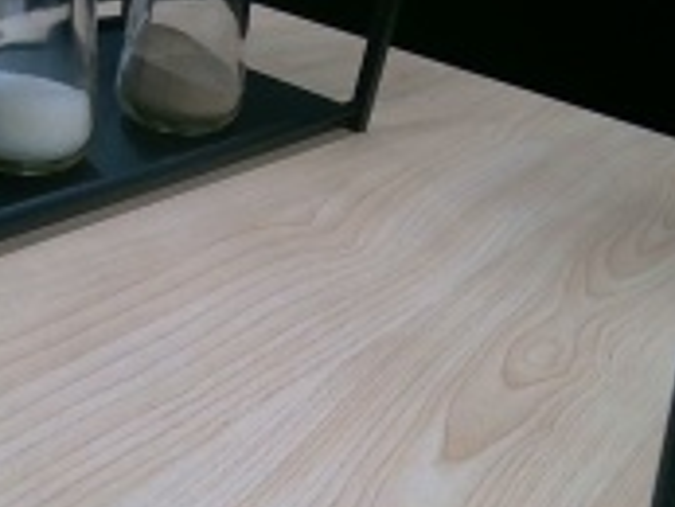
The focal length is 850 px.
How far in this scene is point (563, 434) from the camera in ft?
0.964

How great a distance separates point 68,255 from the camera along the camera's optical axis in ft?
1.050

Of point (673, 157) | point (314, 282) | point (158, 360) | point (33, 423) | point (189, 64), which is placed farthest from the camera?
point (673, 157)

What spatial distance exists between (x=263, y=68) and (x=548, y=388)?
0.376 m

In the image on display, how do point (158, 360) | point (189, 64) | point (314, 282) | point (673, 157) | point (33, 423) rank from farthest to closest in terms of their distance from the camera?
1. point (673, 157)
2. point (189, 64)
3. point (314, 282)
4. point (158, 360)
5. point (33, 423)

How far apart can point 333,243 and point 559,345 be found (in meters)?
0.102

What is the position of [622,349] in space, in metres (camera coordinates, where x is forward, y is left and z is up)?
(0.360, -0.109, -0.039)

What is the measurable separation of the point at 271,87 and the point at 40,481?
1.265 ft

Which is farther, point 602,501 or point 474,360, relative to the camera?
point 474,360

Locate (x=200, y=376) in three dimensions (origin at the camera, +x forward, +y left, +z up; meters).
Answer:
(0.270, 0.044, -0.040)

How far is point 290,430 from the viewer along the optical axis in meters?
0.256

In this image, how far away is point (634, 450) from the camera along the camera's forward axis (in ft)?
0.968

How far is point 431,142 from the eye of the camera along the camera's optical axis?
549 mm

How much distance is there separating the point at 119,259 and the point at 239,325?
2.37 inches

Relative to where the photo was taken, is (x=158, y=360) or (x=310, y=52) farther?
(x=310, y=52)

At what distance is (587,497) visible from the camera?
265 mm

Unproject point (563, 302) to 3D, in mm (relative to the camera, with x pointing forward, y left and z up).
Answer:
(385, -93, -22)

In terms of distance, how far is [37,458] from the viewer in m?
0.214

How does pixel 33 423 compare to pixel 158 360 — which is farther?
pixel 158 360

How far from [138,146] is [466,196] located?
177mm

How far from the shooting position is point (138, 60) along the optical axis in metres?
0.428

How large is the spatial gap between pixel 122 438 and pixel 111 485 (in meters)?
0.020

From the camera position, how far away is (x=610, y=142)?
63.4 centimetres
